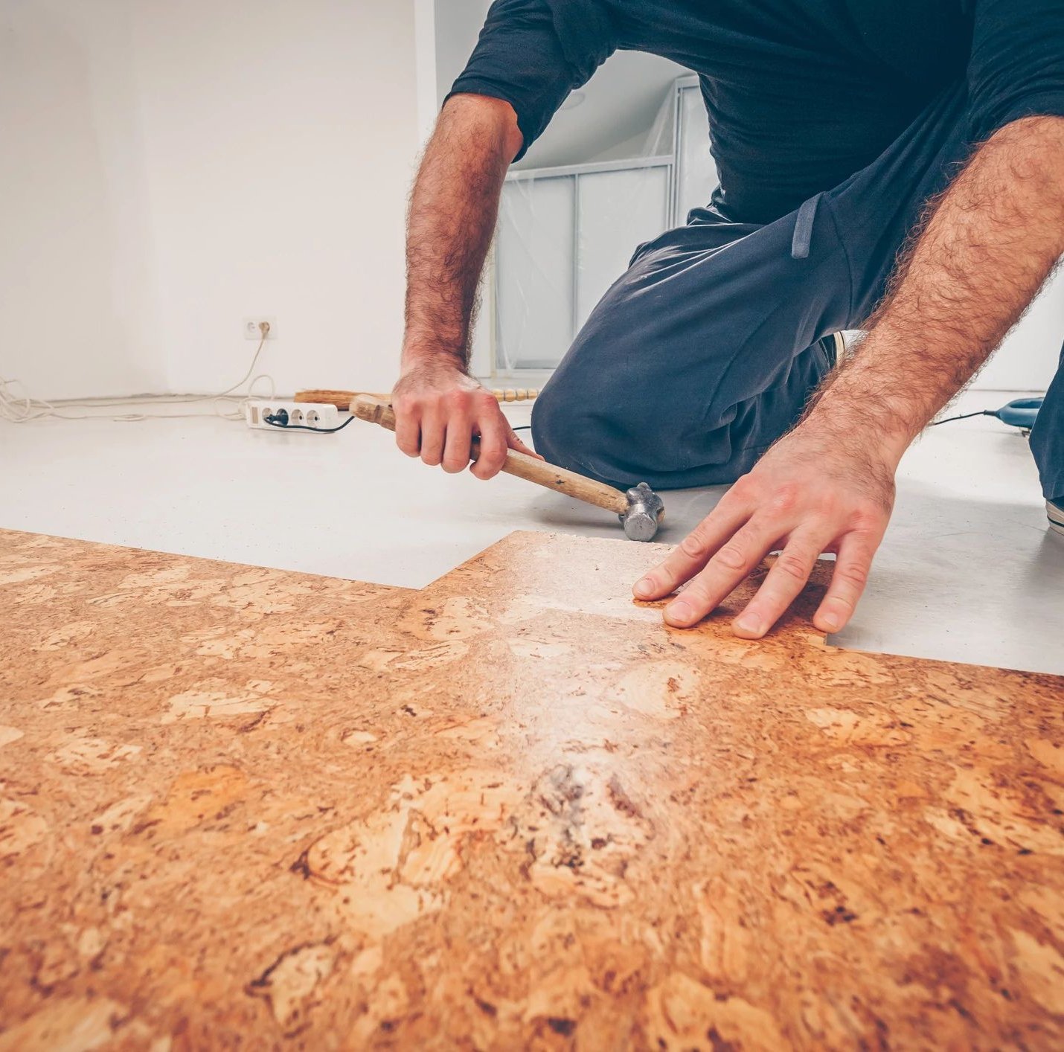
What length does the belt loop on pants have? A rough figure will do. It's about 6 centimeters long.
What length does the wooden stick on floor have? A rough figure will do. It's about 41 centimeters long.
What length does the hammer have? A rough figure will do. It's about 28 centimeters long.
Which is further into the scene, the wooden stick on floor or the hammer? The wooden stick on floor.
Find the depth of the belt loop on pants. A rough figure will do. Its depth is about 82 centimeters.
would the belt loop on pants be more than 2.6 centimeters across No
